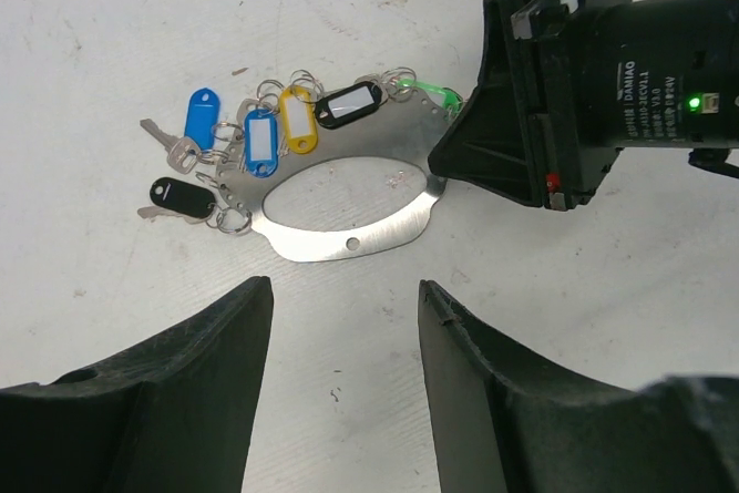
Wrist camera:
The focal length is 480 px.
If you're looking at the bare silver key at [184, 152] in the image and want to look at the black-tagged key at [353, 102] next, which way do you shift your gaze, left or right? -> right
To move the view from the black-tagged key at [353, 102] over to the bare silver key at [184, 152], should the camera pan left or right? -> left
